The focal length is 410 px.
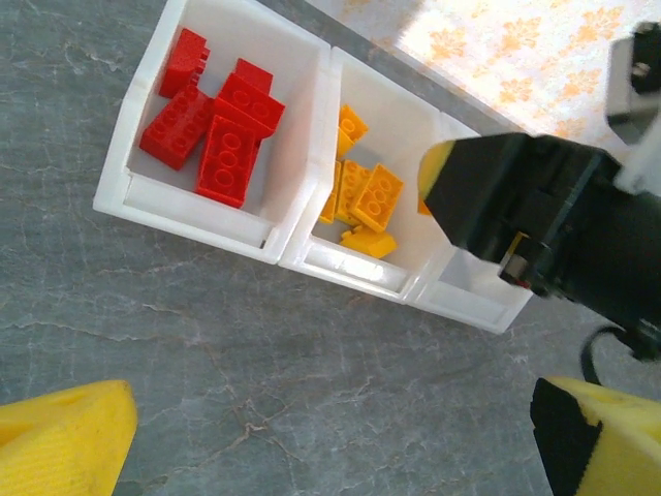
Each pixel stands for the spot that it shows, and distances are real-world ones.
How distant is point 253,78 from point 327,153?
0.110 m

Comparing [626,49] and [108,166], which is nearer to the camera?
[626,49]

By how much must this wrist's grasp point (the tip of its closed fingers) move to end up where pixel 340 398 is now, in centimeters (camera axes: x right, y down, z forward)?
(1.0, 7.8, 21.2)

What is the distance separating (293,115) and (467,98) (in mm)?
387

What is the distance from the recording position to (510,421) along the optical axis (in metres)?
0.394

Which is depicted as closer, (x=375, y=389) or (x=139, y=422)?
(x=139, y=422)

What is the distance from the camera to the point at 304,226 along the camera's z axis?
276 mm

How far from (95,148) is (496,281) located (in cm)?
36.6

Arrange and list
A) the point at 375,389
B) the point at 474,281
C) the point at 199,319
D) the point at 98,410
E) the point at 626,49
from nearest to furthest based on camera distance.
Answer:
the point at 98,410, the point at 626,49, the point at 199,319, the point at 375,389, the point at 474,281

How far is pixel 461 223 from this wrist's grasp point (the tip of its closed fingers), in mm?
133

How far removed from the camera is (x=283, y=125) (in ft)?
1.109

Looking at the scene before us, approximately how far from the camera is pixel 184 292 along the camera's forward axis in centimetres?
27.3

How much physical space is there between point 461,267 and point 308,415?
0.240 metres

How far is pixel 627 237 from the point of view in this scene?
161mm

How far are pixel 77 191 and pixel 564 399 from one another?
0.283 m

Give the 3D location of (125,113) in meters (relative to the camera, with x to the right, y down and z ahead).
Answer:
(-0.108, -0.073, 0.217)

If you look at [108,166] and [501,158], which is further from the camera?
[108,166]

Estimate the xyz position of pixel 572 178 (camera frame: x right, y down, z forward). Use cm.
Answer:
(9.9, -2.8, 16.1)

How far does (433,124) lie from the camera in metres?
0.370

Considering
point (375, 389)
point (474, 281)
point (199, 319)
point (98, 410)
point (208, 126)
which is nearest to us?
point (98, 410)

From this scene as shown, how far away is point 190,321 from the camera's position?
0.268 m

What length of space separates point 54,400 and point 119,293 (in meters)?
0.186

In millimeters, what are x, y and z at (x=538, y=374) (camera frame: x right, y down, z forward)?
(235, 138, 444)

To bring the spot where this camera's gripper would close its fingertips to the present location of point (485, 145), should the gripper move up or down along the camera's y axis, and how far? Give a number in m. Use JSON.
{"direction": "up", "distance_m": 0.085}

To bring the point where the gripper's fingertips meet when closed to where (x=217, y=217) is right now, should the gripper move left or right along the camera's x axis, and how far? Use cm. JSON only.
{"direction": "left", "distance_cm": 7.0}

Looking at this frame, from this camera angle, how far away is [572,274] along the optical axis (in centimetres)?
17.6

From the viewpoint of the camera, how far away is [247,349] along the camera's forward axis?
0.924ft
